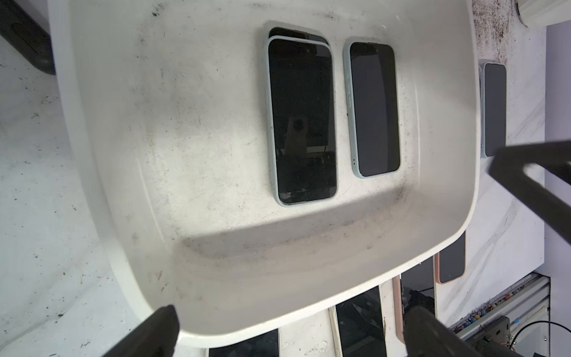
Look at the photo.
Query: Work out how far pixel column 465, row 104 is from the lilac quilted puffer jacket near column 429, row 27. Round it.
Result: I can't tell, because I don't see any lilac quilted puffer jacket.
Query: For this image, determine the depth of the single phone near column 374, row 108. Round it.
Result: Measured from the camera, the single phone near column 374, row 108 is 29 cm away.
